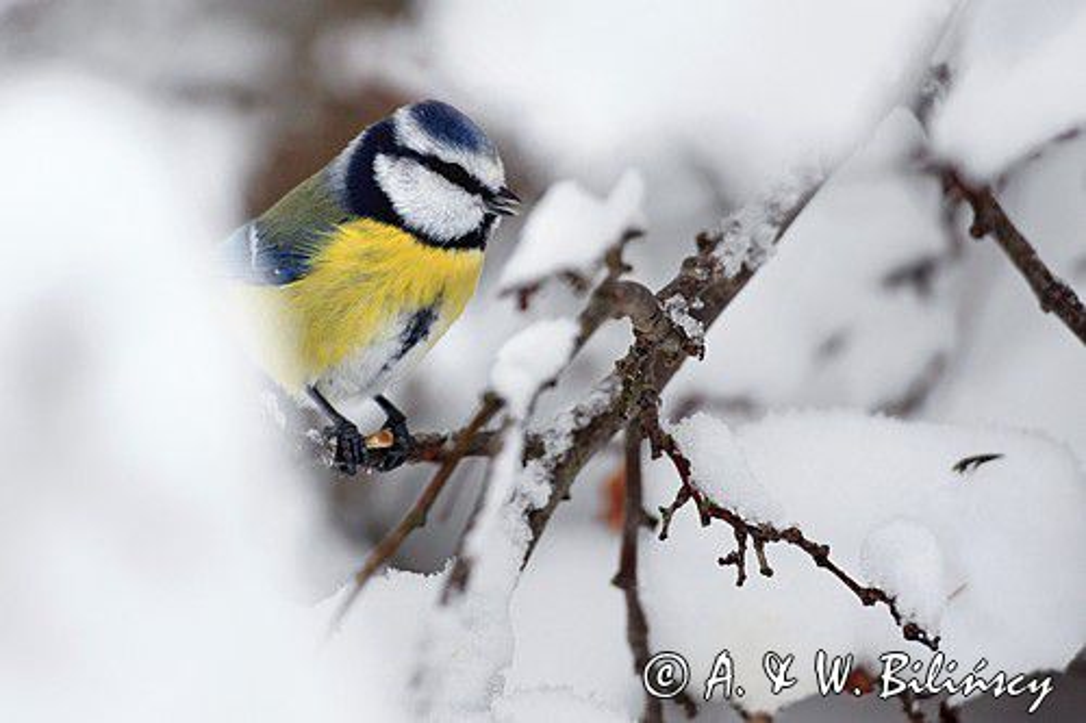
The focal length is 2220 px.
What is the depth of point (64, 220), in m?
0.459
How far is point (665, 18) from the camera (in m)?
0.494
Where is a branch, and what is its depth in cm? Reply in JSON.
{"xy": [657, 352], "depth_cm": 39.5}
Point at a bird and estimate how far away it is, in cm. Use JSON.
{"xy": [370, 265], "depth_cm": 47.0}
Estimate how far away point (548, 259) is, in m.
0.329
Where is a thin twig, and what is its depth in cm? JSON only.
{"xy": [774, 537], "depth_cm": 39.3}
